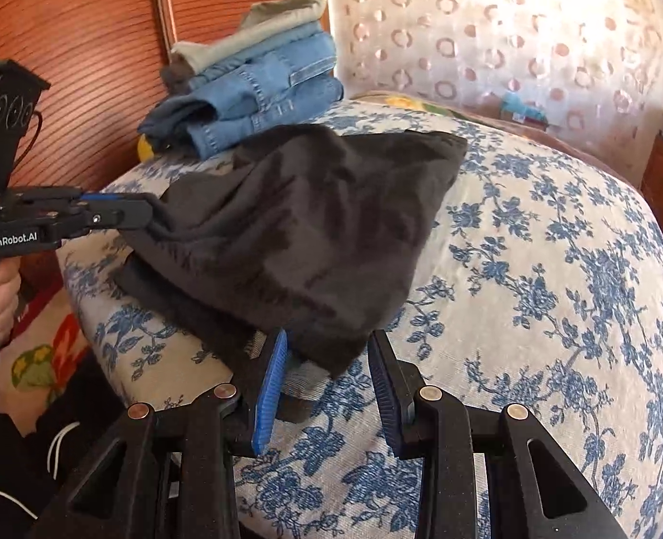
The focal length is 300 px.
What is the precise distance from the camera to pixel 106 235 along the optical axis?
232 millimetres

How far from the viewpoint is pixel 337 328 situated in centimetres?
13.5

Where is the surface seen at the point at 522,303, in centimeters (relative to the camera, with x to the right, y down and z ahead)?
(11.6, 2.2, 15.2)

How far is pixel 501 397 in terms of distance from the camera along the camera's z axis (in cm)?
11.7

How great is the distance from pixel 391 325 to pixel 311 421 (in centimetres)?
6.5

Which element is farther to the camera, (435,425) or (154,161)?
(154,161)

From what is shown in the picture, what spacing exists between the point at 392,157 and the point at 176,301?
206 millimetres

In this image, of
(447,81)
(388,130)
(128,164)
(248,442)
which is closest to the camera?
(248,442)

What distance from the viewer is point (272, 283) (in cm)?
15.1

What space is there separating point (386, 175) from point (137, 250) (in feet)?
0.613

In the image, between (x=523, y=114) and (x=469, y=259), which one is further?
(x=523, y=114)

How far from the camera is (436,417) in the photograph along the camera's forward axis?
6.9 cm

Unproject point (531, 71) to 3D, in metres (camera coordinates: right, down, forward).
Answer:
(1.268, -1.222, 1.214)

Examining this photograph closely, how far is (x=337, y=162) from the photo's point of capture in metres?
0.236

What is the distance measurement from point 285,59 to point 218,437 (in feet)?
1.218

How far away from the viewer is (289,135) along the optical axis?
271mm

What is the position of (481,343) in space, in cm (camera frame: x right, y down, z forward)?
(8.0, 4.0, 13.9)

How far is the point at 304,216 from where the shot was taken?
19.0cm

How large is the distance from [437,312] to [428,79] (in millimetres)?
2115

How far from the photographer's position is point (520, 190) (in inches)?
9.23

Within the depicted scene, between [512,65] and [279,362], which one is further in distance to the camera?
[512,65]

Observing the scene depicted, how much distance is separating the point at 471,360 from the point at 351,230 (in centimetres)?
10.4

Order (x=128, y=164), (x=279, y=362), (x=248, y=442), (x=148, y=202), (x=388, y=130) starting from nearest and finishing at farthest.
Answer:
(x=248, y=442), (x=279, y=362), (x=148, y=202), (x=388, y=130), (x=128, y=164)
